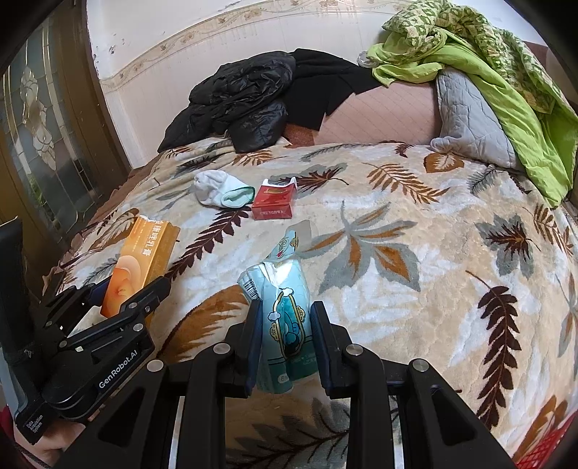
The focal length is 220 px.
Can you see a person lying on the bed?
No, nobody is lying on the bed.
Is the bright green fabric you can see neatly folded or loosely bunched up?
It is loosely bunched up and draped at the back corner of the bed.
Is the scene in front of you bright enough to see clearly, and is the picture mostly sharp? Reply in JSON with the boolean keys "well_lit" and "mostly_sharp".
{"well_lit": true, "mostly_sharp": true}
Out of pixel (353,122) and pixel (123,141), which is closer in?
pixel (353,122)
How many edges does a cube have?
A cube has twelve edges.
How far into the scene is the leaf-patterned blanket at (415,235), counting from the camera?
24.4 cm
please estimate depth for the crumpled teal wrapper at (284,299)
10.6 cm
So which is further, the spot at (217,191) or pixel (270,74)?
pixel (270,74)
